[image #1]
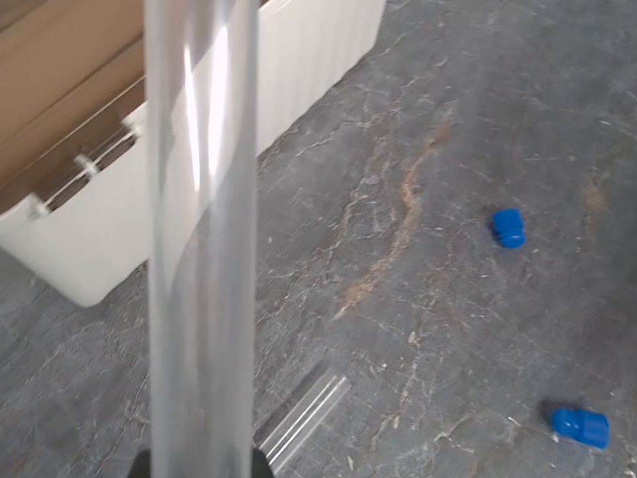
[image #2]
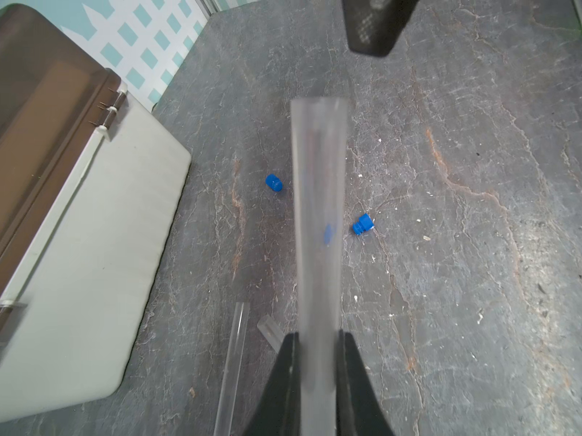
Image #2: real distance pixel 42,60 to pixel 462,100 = 44.4 centimetres.
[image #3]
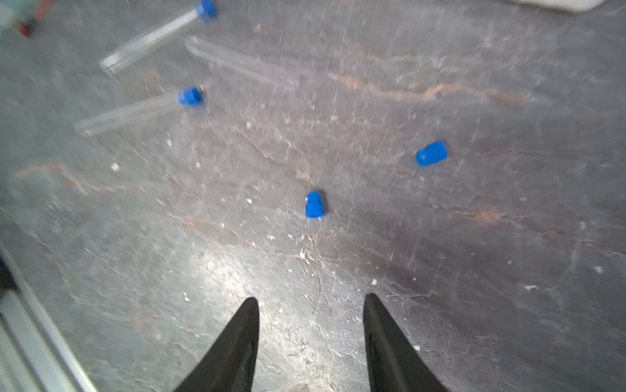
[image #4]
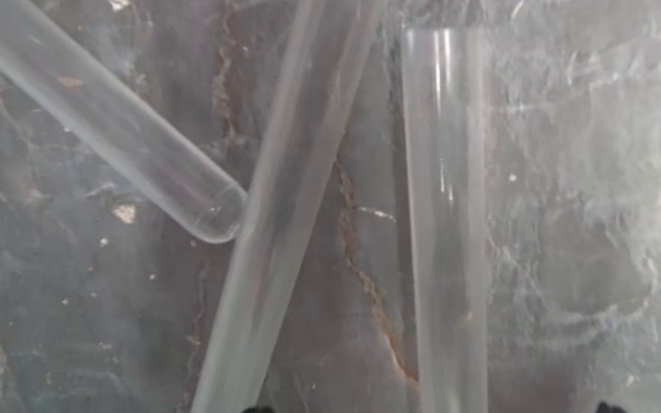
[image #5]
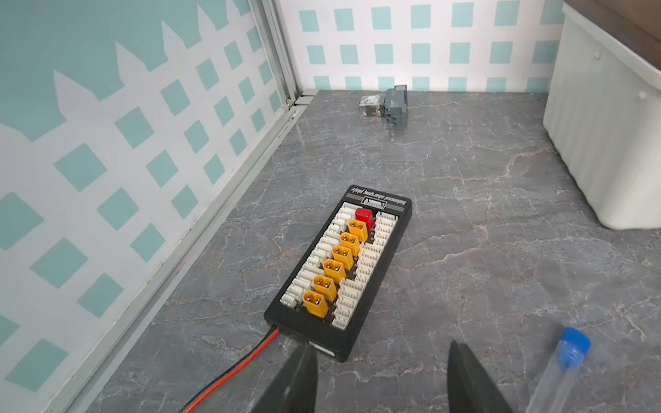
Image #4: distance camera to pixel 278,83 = 11.0 centimetres.
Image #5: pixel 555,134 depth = 30.3 centimetres.
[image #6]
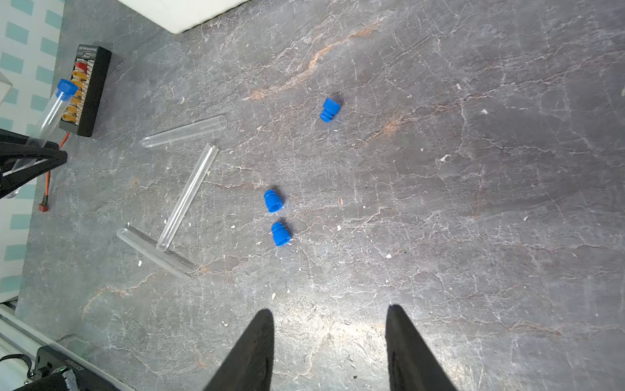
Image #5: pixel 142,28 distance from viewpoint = 33.5 centimetres.
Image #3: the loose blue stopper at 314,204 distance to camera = 19.4 centimetres.
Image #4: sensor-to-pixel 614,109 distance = 8.6 centimetres.
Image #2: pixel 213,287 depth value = 30.4 centimetres.
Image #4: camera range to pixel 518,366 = 10.8 centimetres.
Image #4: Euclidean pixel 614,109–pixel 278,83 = 6.9 centimetres.
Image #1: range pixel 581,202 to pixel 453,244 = 8.7 centimetres.
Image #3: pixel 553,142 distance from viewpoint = 18.1 centimetres.
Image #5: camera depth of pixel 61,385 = 30.0 centimetres.
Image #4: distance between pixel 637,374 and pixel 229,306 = 9.5 centimetres.
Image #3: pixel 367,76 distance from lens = 22.2 centimetres.
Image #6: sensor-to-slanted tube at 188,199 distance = 34.8 centimetres.
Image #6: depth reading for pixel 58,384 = 39.9 centimetres.
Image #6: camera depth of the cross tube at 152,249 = 36.3 centimetres.
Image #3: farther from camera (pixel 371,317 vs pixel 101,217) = Pixel 101,217.
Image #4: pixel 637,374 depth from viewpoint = 9.9 centimetres.
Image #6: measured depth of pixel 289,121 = 28.9 centimetres.
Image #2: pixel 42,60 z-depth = 25.6 centimetres.
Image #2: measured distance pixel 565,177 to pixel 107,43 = 74.5 centimetres.
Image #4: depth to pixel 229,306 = 13.1 centimetres.
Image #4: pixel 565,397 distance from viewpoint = 10.7 centimetres.
